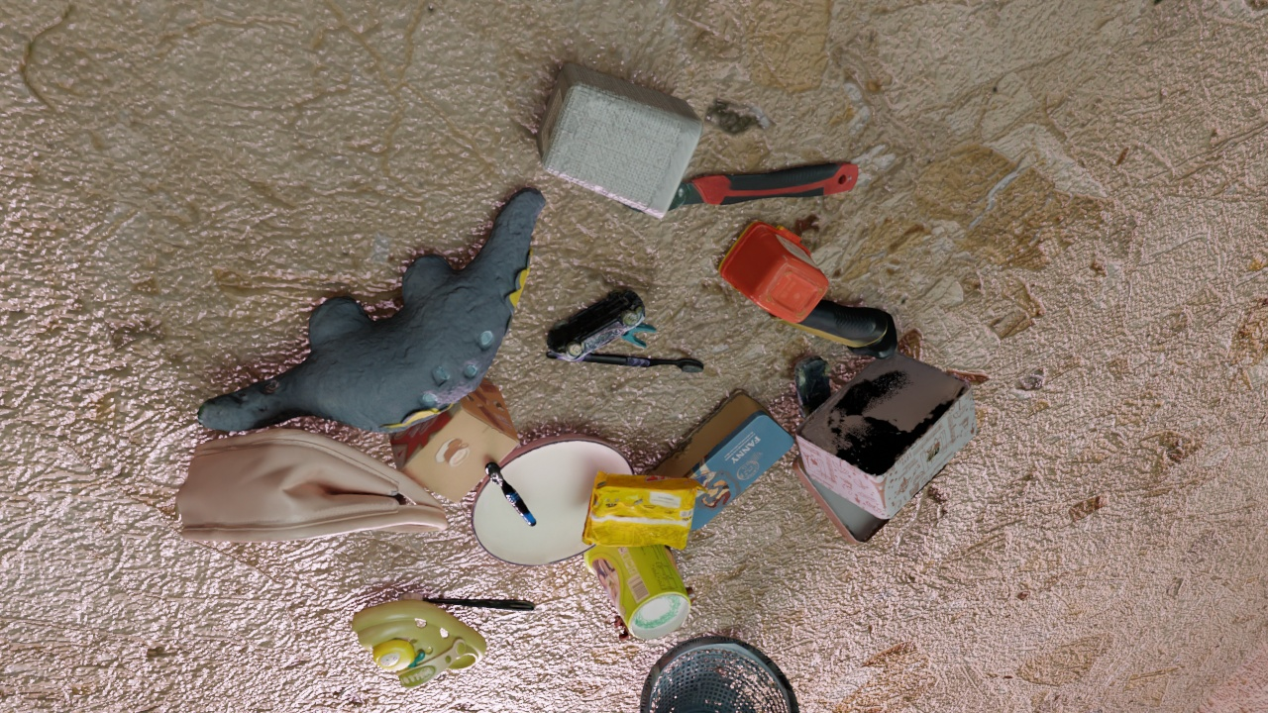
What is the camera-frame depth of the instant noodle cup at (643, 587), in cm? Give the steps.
Opposite edges: (602, 545), (658, 638)
Physical size across the view ~ 13.3 cm
Size in the image = sqrt((658 - 602)**2 + (638 - 545)**2) = 109 px
Focal length ~ 910 px
Distance from the camera = focal length * physical size / size in the image = 910 * 13.3 / 109 = 111.0 cm
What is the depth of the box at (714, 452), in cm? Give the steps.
Opposite edges: (691, 529), (793, 437)
Physical size across the view ~ 16.4 cm
Size in the image = sqrt((793 - 691)**2 + (529 - 437)**2) = 137 px
Distance from the camera = focal length * physical size / size in the image = 910 * 16.4 / 137 = 108.9 cm
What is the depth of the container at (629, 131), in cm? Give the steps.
Opposite edges: (546, 106), (688, 165)
Physical size across the view ~ 13.1 cm
Size in the image = sqrt((688 - 546)**2 + (165 - 106)**2) = 154 px
Distance from the camera = focal length * physical size / size in the image = 910 * 13.1 / 154 = 77.4 cm
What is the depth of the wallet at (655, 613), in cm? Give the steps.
Opposite edges: (627, 630), (690, 601)
Physical size across the view ~ 9.1 cm
Size in the image = sqrt((690 - 627)**2 + (630 - 601)**2) = 69 px
Distance from the camera = focal length * physical size / size in the image = 910 * 9.1 / 69 = 120.0 cm
